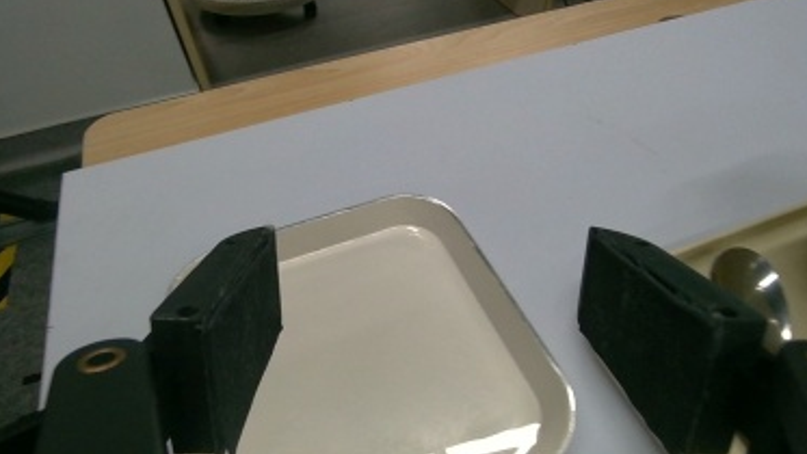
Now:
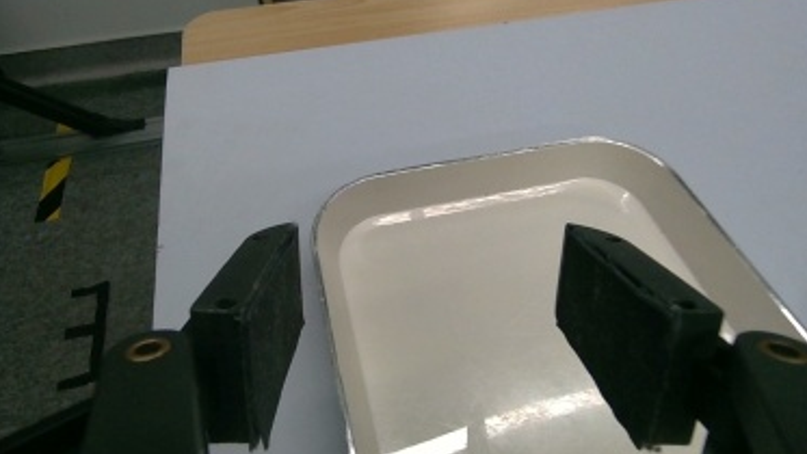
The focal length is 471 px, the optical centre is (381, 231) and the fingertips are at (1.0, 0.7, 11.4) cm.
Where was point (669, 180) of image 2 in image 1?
[454, 223]
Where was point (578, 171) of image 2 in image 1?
[393, 221]
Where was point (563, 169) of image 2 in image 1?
[380, 221]
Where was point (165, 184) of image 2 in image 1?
[57, 275]
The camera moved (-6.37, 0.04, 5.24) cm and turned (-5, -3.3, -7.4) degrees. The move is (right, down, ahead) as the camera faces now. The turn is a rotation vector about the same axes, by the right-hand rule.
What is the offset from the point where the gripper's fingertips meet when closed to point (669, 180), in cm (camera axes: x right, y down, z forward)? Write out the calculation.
Match in image 1: (454, 223)
Lens distortion: small
Corrected for the turn = (454, 223) rotated by (5, 3.3, 7.4) degrees = (485, 193)
Parallax in x = 485 - 669 = -184 px
Pixels from centre = 485 - 381 = 104 px
Depth = (focal length * move right - pixels from centre * move ahead) / parallax = (471 * (-6.37) - 104 * 5.24) / (-184) = (-3000.27 - 544.96) / (-184) = -3545.23 / (-184) = 19.3 cm
Right of the camera = (x - centre x) * depth / focal length = (669 - 381) * 19.3 / 471 = 11.8 cm
Down from the camera = (y - centre y) * depth / focal length = (180 - 231) * 19.3 / 471 = -2.1 cm
Offset = (right, down, depth) - fingertips = (11.8, -2.1, 19.3) - (1.0, 0.7, 11.4) = (10.8, -2.8, 7.9) cm
Between the fingers? no
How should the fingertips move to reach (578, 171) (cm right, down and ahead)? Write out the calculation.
Match in image 1: (393, 221)
Lens distortion: small
Corrected for the turn = (393, 221) rotated by (5, 3.3, 7.4) degrees = (424, 183)
Parallax in x = 424 - 578 = -154 px
Pixels from centre = 424 - 381 = 43 px
Depth = (focal length * move right - pixels from centre * move ahead) / parallax = (471 * (-6.37) - 43 * 5.24) / (-154) = (-3000.27 - 225.32) / (-154) = -3225.59 / (-154) = 20.9 cm
Right of the camera = (x - centre x) * depth / focal length = (578 - 381) * 20.9 / 471 = 8.7 cm
Down from the camera = (y - centre y) * depth / focal length = (171 - 231) * 20.9 / 471 = -2.7 cm
Offset = (right, down, depth) - fingertips = (8.7, -2.7, 20.9) - (1.0, 0.7, 11.4) = (7.7, -3.4, 9.5) cm
Between the fingers? no
